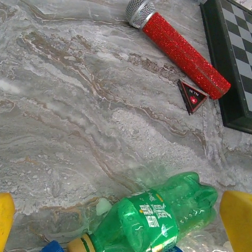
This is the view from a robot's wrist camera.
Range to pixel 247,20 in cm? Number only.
52.7
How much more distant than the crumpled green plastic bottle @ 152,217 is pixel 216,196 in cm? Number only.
4.2
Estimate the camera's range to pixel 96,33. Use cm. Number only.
33.2
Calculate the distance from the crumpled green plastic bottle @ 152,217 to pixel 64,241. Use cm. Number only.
9.1
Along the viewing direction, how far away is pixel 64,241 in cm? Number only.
19.8
